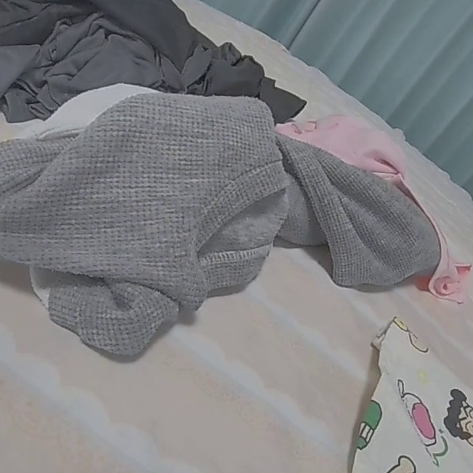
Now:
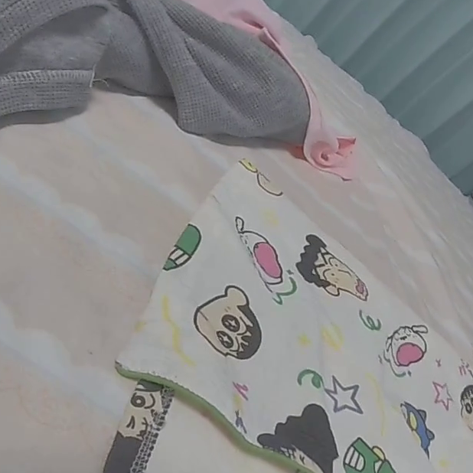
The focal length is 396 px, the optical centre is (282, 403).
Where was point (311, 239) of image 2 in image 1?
[454, 393]
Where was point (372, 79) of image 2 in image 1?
[457, 163]
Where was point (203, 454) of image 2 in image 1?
out of view
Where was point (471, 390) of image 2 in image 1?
out of view
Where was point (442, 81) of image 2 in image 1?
out of view
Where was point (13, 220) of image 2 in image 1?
[233, 413]
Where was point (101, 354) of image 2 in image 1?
out of view
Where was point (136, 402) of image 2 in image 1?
out of view
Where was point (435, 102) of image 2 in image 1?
out of view
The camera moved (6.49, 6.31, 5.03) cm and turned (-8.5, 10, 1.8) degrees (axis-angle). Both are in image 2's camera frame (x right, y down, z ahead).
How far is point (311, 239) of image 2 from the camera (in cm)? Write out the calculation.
In image 1: (454, 393)
Lens distortion: too large to triangulate
Estimated depth ≈ 28.2 cm
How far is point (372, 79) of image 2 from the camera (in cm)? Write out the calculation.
In image 1: (457, 163)
Lens distortion: too large to triangulate
Estimated depth ≈ 107.4 cm
